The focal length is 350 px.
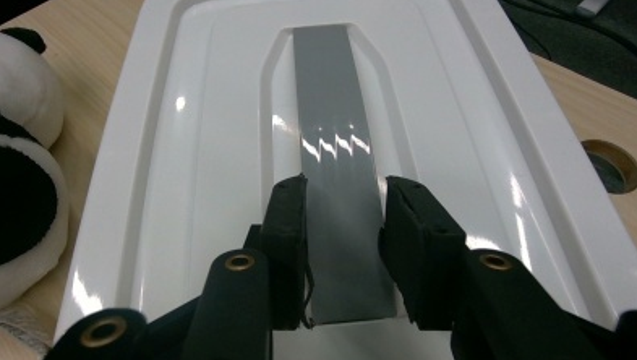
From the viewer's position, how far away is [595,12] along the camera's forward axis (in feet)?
4.180

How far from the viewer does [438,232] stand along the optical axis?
7.9 cm

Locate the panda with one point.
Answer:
(8, 184)

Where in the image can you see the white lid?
(175,151)

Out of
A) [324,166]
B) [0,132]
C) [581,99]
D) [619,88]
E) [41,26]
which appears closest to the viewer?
[324,166]

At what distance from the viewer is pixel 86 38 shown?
362 mm

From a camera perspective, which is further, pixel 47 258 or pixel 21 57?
pixel 21 57

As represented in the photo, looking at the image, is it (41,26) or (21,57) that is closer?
(21,57)

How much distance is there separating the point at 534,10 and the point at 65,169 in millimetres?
1599

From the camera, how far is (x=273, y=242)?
7.9cm

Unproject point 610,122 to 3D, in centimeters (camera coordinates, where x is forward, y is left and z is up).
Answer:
(29.5, -24.4, 4.8)

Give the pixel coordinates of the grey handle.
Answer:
(333, 135)

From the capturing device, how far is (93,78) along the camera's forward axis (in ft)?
1.093

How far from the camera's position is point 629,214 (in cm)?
25.4

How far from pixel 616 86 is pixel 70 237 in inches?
58.86

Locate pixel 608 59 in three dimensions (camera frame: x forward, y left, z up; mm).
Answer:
(1208, -992, 413)

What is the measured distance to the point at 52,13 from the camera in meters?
0.383

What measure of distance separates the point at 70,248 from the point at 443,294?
267 millimetres

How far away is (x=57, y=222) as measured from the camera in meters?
0.223

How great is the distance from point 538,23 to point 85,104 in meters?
1.515
